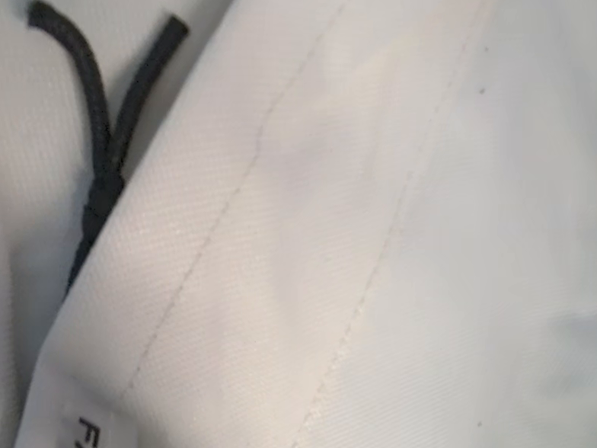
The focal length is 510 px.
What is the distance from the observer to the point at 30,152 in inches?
4.13

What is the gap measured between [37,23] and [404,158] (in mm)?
111

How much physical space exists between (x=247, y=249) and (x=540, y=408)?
0.13 m

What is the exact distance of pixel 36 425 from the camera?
0.09 meters

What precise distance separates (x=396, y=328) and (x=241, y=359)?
0.06 meters

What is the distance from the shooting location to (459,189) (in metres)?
0.19

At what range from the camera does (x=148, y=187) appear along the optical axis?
112 millimetres

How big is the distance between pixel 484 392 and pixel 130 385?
0.13m

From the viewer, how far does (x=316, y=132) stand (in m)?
0.15

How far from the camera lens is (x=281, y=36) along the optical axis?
14.3 cm

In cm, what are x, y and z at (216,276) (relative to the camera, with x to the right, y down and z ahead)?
(-1.9, 1.1, 12.1)

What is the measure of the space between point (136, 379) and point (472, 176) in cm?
13.3

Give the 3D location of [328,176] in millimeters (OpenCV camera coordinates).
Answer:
(6, -11, 151)

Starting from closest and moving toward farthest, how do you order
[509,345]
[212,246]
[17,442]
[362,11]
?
[17,442]
[212,246]
[362,11]
[509,345]

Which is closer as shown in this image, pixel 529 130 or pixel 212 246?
pixel 212 246

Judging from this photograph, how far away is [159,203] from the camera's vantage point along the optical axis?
113mm

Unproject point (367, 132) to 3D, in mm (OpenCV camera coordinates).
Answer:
(17, -23, 165)

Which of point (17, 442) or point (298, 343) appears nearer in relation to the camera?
point (17, 442)

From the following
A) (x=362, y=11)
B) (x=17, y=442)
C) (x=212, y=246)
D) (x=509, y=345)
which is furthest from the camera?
(x=509, y=345)

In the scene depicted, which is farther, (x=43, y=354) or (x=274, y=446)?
(x=274, y=446)

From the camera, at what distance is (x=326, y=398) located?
0.480 feet

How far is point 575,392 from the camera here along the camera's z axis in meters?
0.22

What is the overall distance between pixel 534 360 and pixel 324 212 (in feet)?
0.35
